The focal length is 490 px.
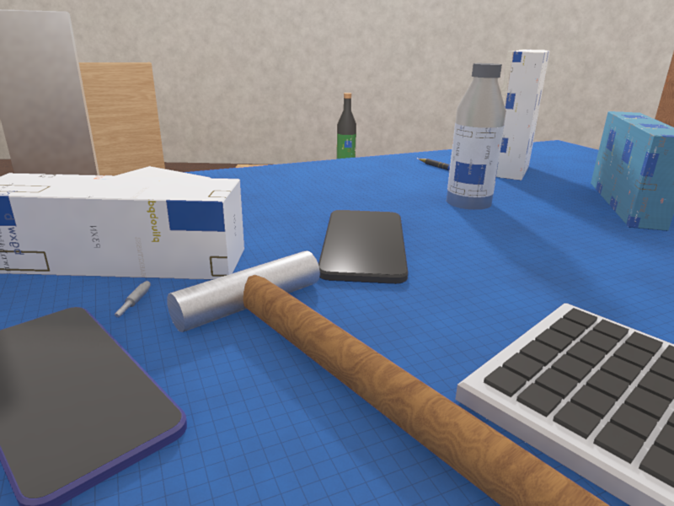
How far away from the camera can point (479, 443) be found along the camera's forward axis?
8.24 inches

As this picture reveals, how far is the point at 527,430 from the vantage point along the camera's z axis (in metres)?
0.237

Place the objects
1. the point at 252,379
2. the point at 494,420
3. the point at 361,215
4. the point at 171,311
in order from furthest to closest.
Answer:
the point at 361,215, the point at 171,311, the point at 252,379, the point at 494,420

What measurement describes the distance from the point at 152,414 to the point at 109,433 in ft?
0.066

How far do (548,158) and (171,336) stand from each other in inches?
27.36

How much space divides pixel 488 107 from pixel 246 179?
1.050 ft

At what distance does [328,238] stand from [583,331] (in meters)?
0.228

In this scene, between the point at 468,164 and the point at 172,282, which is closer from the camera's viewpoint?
the point at 172,282

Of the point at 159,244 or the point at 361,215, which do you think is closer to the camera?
the point at 159,244

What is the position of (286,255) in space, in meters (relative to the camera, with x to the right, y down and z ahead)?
(-0.045, 0.002, 0.439)

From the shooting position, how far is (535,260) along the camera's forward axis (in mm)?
439

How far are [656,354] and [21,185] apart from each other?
0.467 m

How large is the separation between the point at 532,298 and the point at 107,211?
33.0 cm

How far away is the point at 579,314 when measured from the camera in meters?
0.321

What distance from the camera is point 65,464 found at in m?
0.215

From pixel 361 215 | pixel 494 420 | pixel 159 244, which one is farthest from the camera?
pixel 361 215

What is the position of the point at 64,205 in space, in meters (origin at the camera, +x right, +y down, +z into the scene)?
(-0.206, -0.036, 0.370)

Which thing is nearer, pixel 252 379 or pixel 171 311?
pixel 252 379

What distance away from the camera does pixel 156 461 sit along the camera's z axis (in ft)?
0.745

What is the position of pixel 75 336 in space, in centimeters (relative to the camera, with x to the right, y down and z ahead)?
(-16.2, 5.2, 30.3)

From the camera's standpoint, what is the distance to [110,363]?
28.0cm

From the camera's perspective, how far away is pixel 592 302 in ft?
1.219

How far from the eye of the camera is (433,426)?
22.3 centimetres
